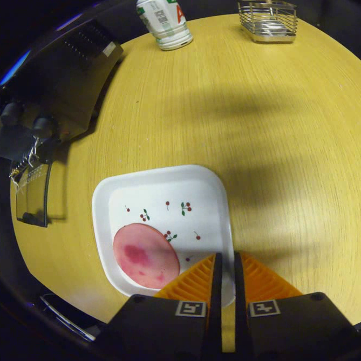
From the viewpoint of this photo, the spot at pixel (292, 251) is 12.6 cm away.
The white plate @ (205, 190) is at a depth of 16.3 cm.
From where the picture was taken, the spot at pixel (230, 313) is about 13.1 cm away.
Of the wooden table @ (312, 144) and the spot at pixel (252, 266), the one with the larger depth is the wooden table @ (312, 144).
